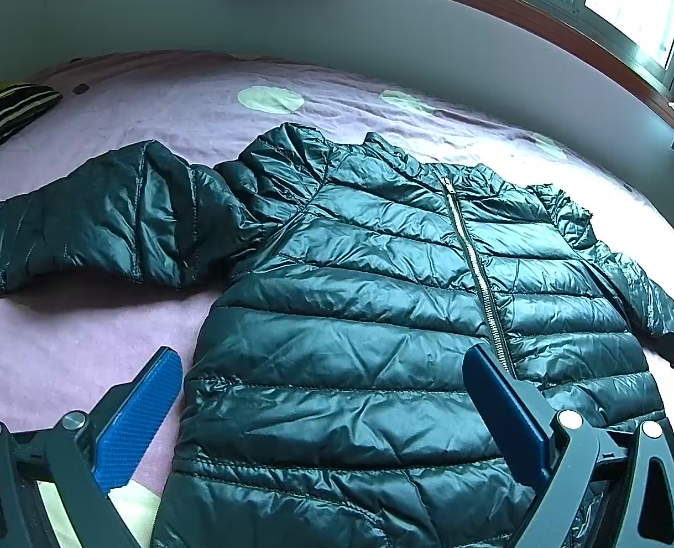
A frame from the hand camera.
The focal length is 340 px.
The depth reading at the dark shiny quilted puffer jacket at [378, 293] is 241 mm.
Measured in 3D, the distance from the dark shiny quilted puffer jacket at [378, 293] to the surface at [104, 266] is 194 mm.
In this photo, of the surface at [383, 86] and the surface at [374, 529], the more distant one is the surface at [383, 86].
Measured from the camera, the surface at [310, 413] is 167 mm away.
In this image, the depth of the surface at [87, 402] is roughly 161 mm.
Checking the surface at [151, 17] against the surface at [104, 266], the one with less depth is the surface at [104, 266].
